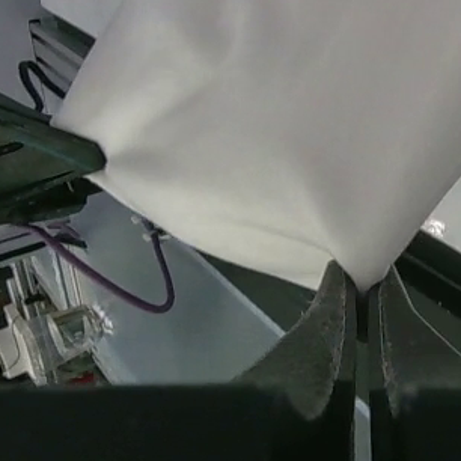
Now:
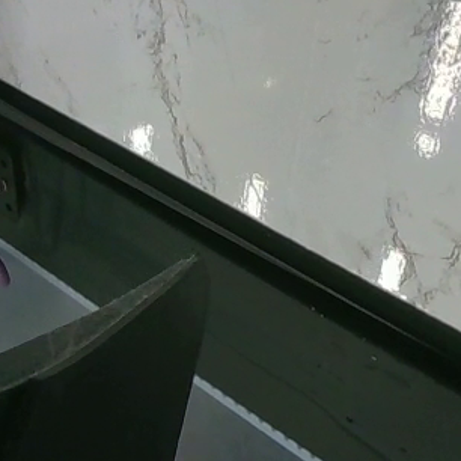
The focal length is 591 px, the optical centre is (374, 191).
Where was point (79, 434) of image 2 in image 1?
on the gripper
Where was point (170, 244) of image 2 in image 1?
hidden
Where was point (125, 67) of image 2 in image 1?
hidden
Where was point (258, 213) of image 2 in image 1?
hidden
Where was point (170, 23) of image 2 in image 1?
hidden
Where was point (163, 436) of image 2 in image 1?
on the gripper
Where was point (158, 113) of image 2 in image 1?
hidden
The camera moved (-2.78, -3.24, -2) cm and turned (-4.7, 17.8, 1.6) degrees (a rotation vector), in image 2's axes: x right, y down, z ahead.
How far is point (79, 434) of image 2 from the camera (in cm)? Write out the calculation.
Same point in image 1: it moves with the camera, so can't triangulate
Estimated depth ≈ 8.4 cm
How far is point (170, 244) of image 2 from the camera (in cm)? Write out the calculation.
Same point in image 1: hidden, so can't triangulate
Estimated depth ≈ 38.2 cm
